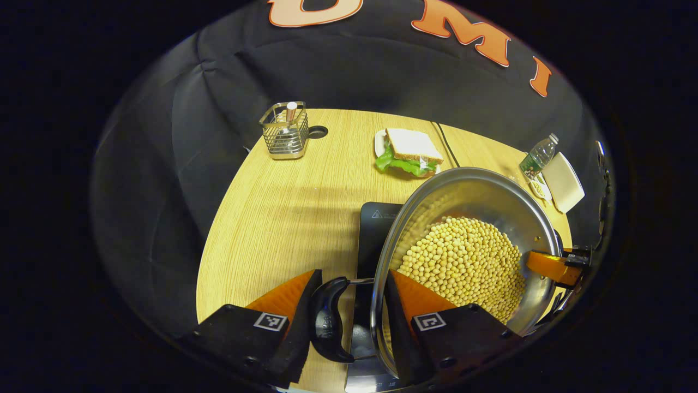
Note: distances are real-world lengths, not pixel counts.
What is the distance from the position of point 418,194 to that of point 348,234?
174 millimetres

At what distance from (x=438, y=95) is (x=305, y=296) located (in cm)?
66.2

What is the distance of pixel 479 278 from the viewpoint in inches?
5.11

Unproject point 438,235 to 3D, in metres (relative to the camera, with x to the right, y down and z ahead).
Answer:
(0.101, 0.048, 0.172)

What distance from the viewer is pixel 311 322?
78 mm

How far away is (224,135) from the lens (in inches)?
21.06

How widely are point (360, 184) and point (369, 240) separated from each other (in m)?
0.153

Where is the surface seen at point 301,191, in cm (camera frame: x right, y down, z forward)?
(-9.3, -1.4, 33.2)

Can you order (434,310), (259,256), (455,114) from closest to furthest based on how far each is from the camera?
1. (434,310)
2. (259,256)
3. (455,114)

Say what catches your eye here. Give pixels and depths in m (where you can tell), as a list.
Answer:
- wire basket (285, 131)
- plate (379, 143): 0.425 m
- black induction cooktop (376, 223): 0.262 m
- steel pot (479, 190): 0.162 m

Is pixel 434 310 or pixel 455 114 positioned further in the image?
pixel 455 114

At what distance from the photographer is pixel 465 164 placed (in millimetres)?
439

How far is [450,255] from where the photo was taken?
0.151 meters

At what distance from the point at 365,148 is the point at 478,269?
1.272ft

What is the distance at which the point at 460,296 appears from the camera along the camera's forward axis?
0.401ft

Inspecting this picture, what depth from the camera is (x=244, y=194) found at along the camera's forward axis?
1.053 feet

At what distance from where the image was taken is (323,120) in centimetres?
49.3

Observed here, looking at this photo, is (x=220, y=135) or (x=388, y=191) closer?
(x=388, y=191)
